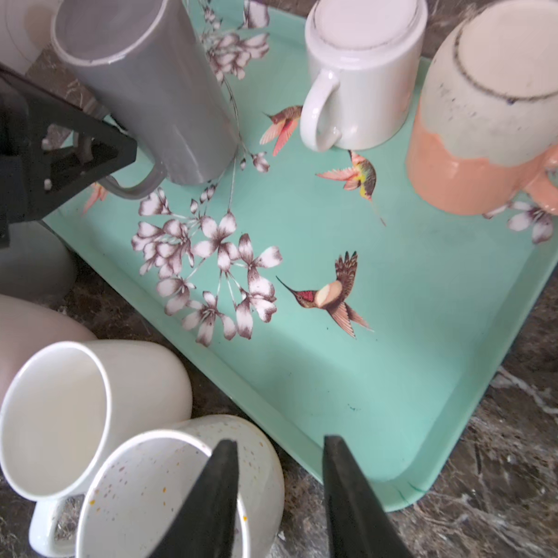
**Question:** If you're looking at the white mug at pixel x=362, y=36 in the image and want to look at the grey mug at pixel x=127, y=45 next, which way do you shift your gaze, right or left?
**Answer:** left

**Question:** Which side of the grey mug at pixel x=127, y=45 needs a block so the white mug at pixel x=362, y=36 can't slide sideways into it, left or right, from the camera's view?
**Answer:** right

